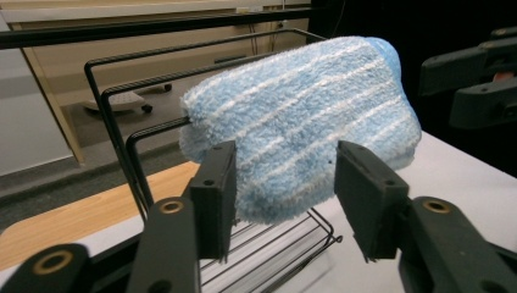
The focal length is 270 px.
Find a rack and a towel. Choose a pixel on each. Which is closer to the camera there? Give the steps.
Rack: pixel (273, 250), depth: about 36.2 cm
Towel: pixel (318, 95), depth: about 14.2 cm
Compare the depths: 14.2 < 36.2
Answer: towel
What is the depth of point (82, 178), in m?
1.270
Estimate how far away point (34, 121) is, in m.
1.116
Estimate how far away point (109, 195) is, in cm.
44.4
